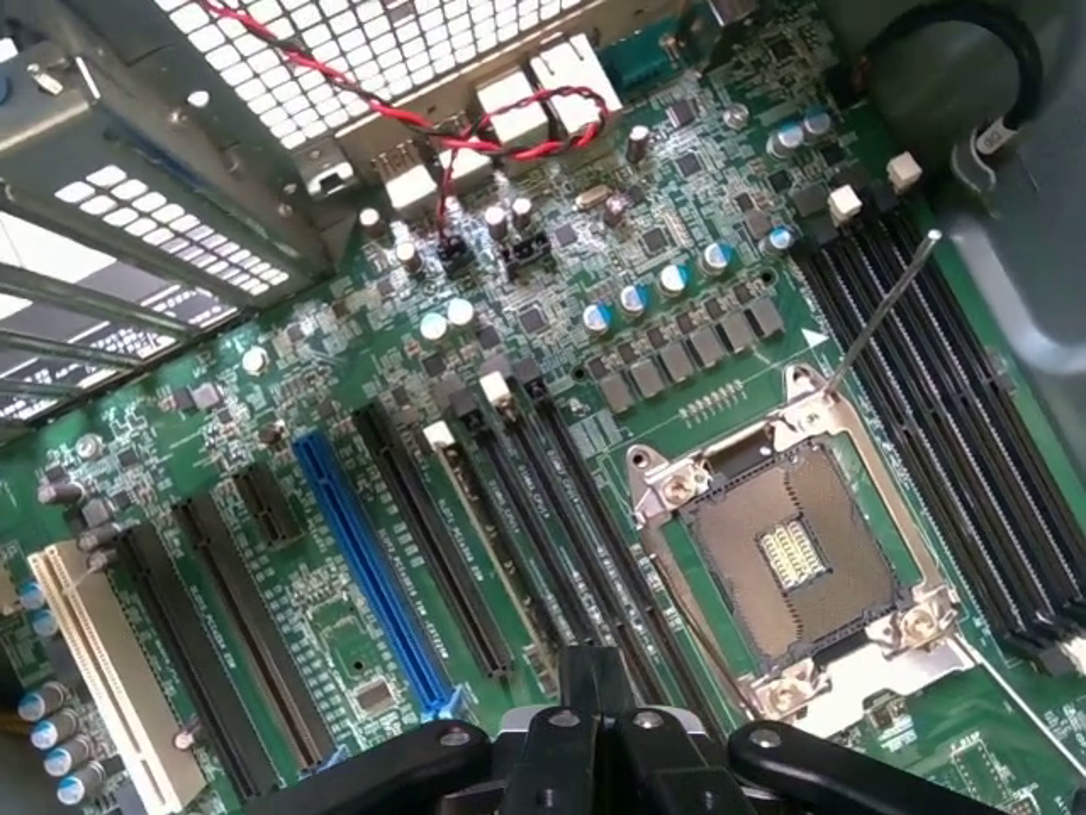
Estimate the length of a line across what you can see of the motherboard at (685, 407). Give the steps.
Actual size ≈ 30.7 cm
Edge pixels: (73, 407), (1041, 407)
Apparent size = 1041 − 73 = 968 px
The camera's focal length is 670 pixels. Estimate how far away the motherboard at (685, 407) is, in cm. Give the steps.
Distance = focal length × actual size ÷ apparent size = 670 × 30.7 ÷ 968 = 21.2 cm
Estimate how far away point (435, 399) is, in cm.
21.0
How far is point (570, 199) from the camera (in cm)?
21.3
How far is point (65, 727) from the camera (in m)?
0.201
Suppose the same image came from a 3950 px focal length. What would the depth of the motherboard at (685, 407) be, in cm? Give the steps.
Distance = focal length × actual size ÷ apparent size = 3950 × 30.7 ÷ 968 = 125.3 cm
